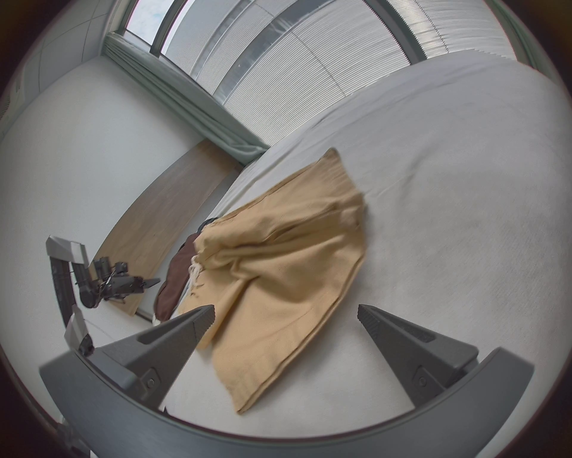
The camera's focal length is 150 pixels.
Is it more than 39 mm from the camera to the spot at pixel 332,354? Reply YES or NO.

YES.

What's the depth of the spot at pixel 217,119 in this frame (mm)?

Estimated at 1030 mm.

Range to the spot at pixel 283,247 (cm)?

Somewhere near 16 cm.

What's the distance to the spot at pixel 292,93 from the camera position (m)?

Looks like 0.87 m.

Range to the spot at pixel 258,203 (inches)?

It's roughly 16 in from the lens.

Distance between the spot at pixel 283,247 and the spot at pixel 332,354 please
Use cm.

I'd say 11 cm.

